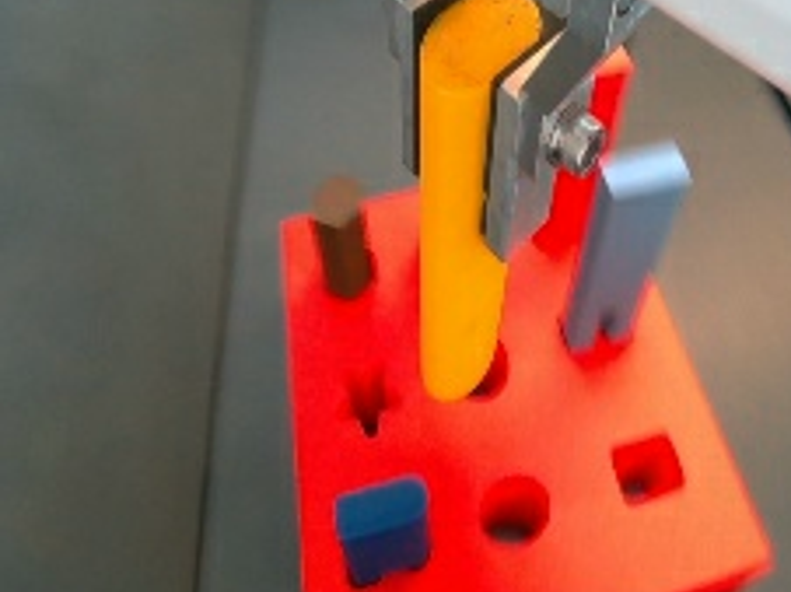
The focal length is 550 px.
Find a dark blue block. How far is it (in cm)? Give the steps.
Location: (383, 530)
Edge pixels: (340, 543), (424, 518)
Size in pixels = √((424 − 340)² + (543 − 518)²) = 88 px
Real size ≈ 3.6 cm
Depth = focal length × real size ÷ size in pixels = 550 × 3.6 ÷ 88 = 22.5 cm
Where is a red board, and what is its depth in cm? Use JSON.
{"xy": [603, 527], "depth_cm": 27.8}
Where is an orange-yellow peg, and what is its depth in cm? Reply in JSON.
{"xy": [463, 54], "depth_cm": 11.9}
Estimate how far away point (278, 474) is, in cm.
34.3
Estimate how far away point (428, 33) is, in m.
0.12
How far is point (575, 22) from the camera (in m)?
0.10
